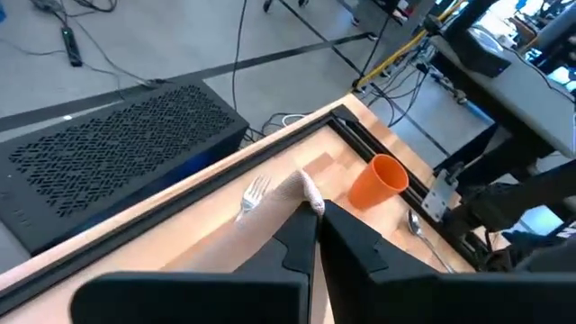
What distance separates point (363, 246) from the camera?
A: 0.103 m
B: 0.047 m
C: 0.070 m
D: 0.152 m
C
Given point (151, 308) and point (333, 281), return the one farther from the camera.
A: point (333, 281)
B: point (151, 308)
A
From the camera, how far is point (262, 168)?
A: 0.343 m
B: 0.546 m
B
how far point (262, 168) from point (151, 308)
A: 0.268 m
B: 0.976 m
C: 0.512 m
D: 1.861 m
C
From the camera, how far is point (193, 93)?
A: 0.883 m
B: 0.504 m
A
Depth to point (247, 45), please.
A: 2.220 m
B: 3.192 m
A
